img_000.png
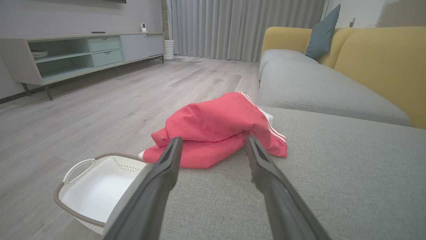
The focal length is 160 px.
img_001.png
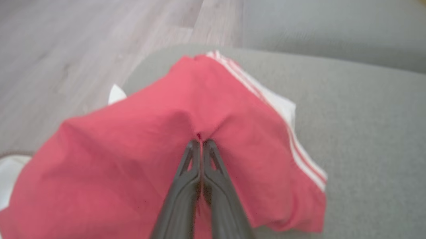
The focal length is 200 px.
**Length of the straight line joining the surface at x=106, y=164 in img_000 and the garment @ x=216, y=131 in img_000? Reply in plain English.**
Straight-line distance, the surface at x=106, y=164 in img_000 to the garment @ x=216, y=131 in img_000: 21 inches.

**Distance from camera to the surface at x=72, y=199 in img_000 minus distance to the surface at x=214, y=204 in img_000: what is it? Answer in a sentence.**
The depth of the surface at x=72, y=199 in img_000 exceeds that of the surface at x=214, y=204 in img_000 by 11 inches.

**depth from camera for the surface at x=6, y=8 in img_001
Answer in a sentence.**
From the lens, the surface at x=6, y=8 in img_001 is about 45 inches away.

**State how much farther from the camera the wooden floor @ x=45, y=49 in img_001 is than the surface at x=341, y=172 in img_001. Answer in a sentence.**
The additional distance from the camera to the wooden floor @ x=45, y=49 in img_001, beyond the surface at x=341, y=172 in img_001, is 28 inches.

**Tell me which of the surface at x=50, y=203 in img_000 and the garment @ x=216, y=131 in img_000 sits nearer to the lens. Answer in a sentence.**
When the surface at x=50, y=203 in img_000 and the garment @ x=216, y=131 in img_000 are compared by distance to the camera, the closer is the garment @ x=216, y=131 in img_000.

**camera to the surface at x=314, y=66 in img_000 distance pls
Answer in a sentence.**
The camera's distance to the surface at x=314, y=66 in img_000 comes out to 49 inches.

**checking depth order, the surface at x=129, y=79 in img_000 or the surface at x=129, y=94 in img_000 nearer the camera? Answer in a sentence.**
Between the surface at x=129, y=94 in img_000 and the surface at x=129, y=79 in img_000, the nearer to the camera turns out to be the surface at x=129, y=94 in img_000.

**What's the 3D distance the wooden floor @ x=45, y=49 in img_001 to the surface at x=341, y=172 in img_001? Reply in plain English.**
Straight-line distance, the wooden floor @ x=45, y=49 in img_001 to the surface at x=341, y=172 in img_001: 50 inches.

